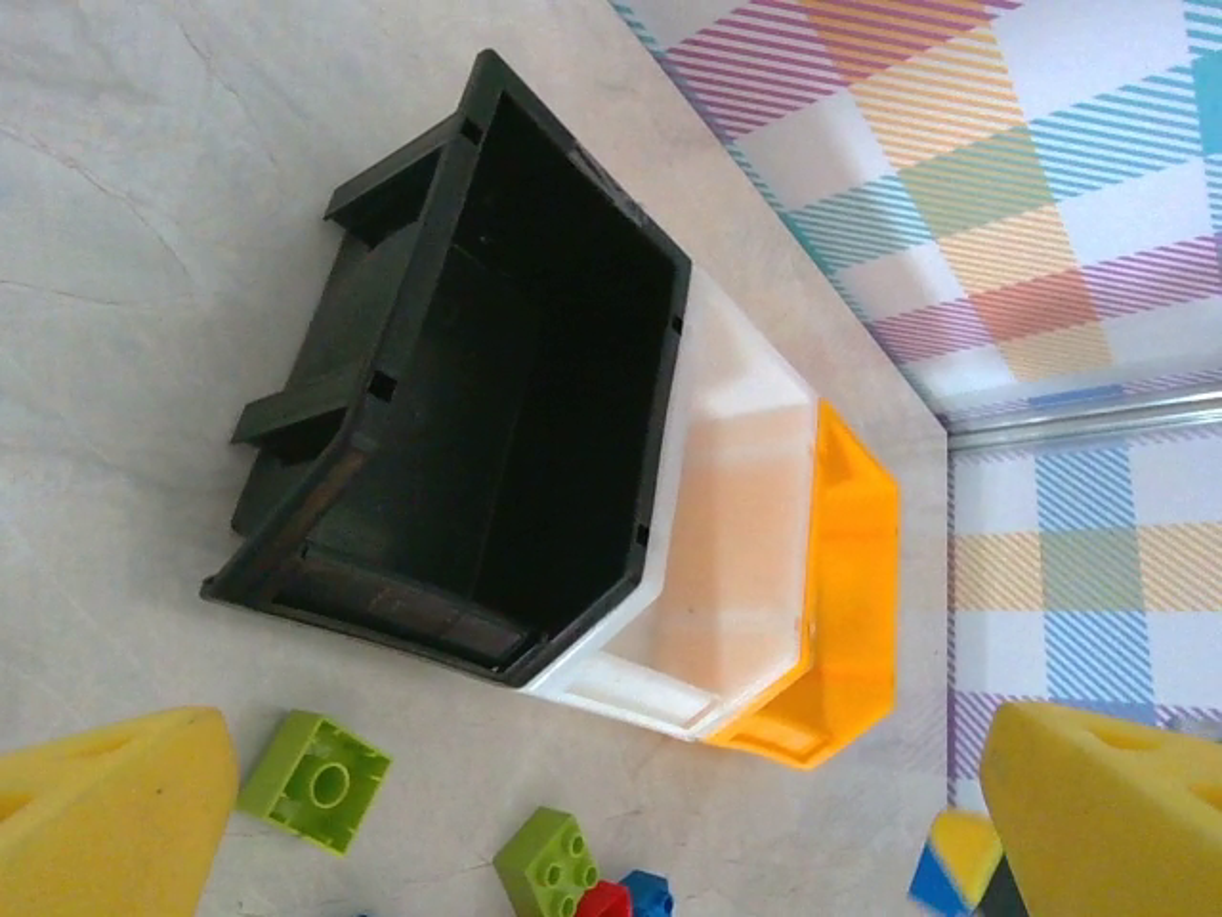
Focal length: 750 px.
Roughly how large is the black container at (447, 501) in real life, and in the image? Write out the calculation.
Actual size ≈ 18.3 cm
Edge pixels: (397, 646), (549, 113)
Size in the image = √((549 - 397)² + (646 - 113)²) = 554 px
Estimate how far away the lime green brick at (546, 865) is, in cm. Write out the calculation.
Actual size ≈ 3.5 cm
Edge pixels: (503, 886), (586, 847)
Size in the image = √((586 - 503)² + (886 - 847)²) = 92 px
Distance from the camera = focal length · actual size / size in the image = 750 · 3.5 / 92 = 28.5 cm
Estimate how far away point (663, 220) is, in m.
0.447
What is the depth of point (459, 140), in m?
0.222
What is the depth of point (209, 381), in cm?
23.4
